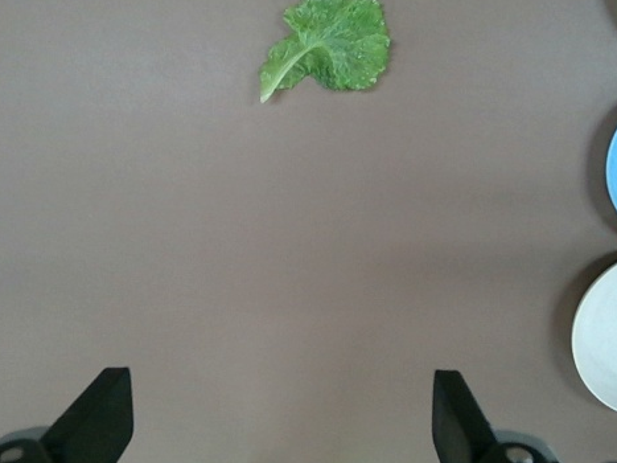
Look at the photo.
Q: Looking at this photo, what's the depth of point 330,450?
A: ~706 mm
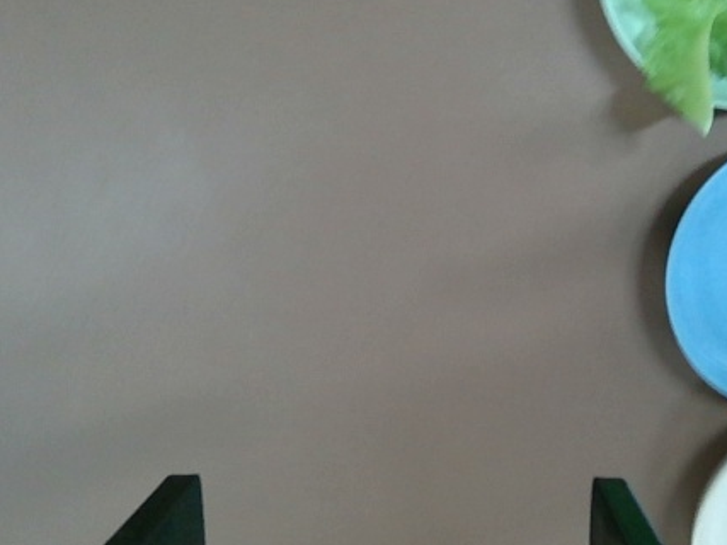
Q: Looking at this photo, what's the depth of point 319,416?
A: ~485 mm
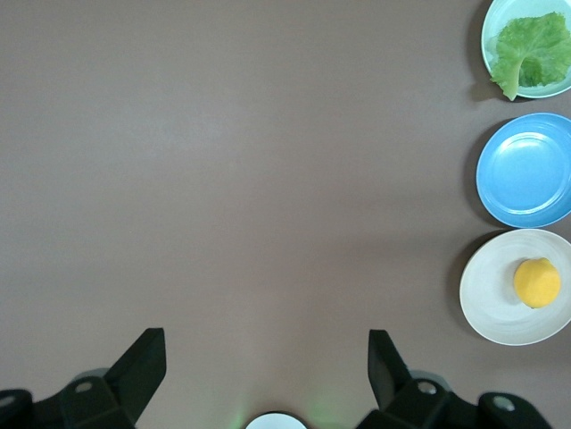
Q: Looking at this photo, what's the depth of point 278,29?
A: ~581 mm
